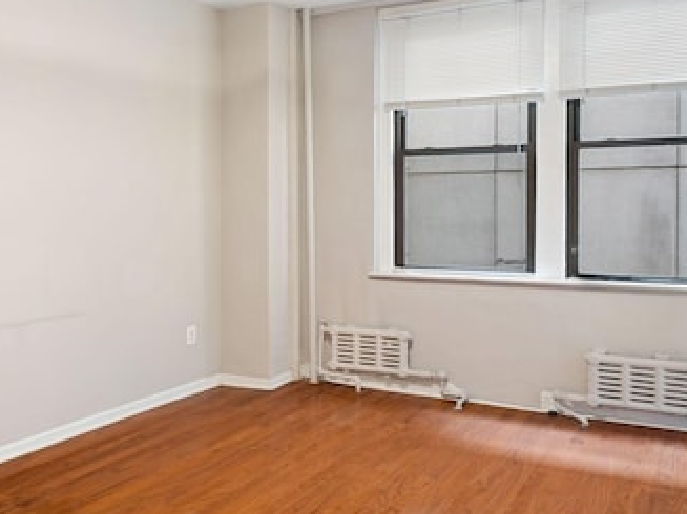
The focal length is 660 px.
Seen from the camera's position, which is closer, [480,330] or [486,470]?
[486,470]

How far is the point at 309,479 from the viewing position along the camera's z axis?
3.47m

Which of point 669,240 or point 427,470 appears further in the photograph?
point 669,240

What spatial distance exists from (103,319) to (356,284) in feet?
5.98

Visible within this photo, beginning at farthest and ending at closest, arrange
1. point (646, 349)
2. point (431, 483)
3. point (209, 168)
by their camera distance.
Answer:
point (209, 168)
point (646, 349)
point (431, 483)

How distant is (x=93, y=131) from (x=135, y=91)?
459 mm

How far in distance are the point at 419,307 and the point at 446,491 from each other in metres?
1.76

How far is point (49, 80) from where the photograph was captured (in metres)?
3.83

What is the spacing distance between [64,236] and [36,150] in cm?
53

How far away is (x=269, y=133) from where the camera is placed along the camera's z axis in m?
4.93

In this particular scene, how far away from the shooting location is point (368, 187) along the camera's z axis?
5021mm

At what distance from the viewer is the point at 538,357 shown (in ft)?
14.6

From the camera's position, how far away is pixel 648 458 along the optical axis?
366 centimetres

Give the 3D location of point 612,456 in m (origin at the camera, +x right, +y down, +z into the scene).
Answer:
(1.50, 1.10, 3.71)

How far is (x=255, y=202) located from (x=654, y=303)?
2.84 metres

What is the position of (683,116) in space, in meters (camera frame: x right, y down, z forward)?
(2.18, -0.90, 4.10)

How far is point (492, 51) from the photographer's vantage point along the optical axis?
449 centimetres

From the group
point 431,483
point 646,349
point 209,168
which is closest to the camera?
point 431,483

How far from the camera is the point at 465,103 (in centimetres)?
460

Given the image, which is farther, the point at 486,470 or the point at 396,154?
the point at 396,154

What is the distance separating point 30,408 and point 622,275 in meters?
3.72

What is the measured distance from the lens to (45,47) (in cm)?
379

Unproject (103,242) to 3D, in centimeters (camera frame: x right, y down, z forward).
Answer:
(-150, -10, 425)
